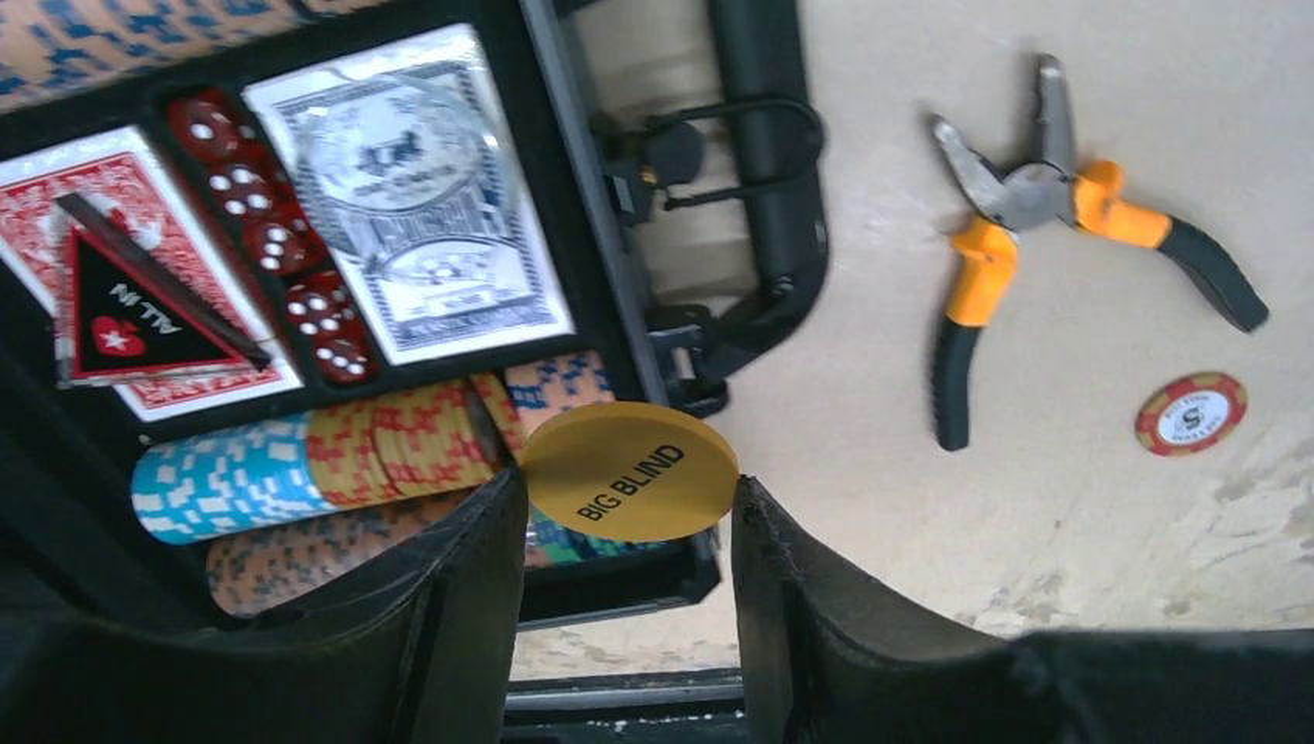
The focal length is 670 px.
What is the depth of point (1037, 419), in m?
0.267
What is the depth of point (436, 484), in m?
0.228
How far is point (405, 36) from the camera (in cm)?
17.1
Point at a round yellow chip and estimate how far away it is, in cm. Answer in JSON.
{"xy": [628, 465], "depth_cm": 13.9}
